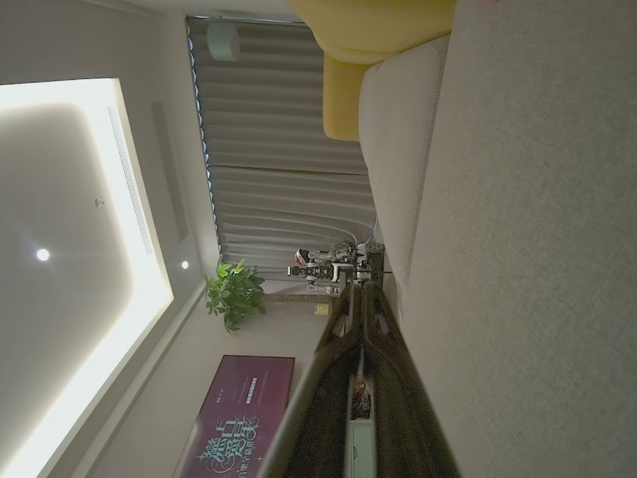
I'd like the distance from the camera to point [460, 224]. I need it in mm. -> The camera is 285 millimetres from point [460, 224].
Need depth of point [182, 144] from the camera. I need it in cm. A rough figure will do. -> 377 centimetres, roughly.
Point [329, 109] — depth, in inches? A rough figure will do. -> I'd estimate 107 inches.
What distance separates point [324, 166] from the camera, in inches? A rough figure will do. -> Its depth is about 150 inches.
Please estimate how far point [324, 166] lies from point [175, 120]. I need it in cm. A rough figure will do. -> It comes to 164 centimetres.
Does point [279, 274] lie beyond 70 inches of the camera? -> Yes
